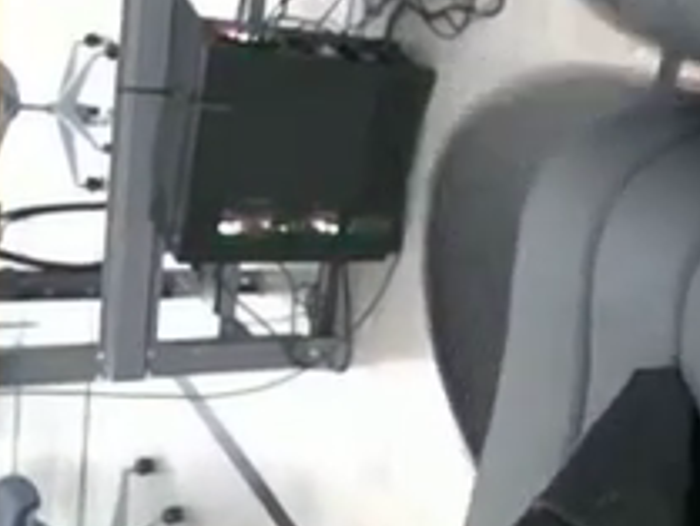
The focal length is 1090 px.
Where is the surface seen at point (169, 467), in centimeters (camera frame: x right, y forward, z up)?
(-58.5, 398.2, -69.7)

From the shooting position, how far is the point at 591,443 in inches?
3.36

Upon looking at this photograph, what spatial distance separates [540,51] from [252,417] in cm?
167.3

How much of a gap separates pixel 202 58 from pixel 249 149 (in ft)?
0.661

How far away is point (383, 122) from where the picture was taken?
2.372 meters

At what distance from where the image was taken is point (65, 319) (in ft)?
9.055

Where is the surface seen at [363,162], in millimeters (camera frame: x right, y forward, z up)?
(38, 2391, 216)

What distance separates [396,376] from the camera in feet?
8.177

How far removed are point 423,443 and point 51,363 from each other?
0.799 metres

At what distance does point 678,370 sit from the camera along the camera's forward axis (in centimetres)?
10.1

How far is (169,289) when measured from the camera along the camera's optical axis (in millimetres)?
2733

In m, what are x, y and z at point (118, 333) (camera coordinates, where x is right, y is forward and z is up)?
(-0.470, 2.511, -0.149)

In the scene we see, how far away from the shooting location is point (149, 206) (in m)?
2.427

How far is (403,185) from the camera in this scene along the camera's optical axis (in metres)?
2.444

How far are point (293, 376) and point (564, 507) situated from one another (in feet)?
9.752

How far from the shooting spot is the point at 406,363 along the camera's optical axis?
8.014 ft

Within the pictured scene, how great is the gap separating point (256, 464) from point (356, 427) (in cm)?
67.3
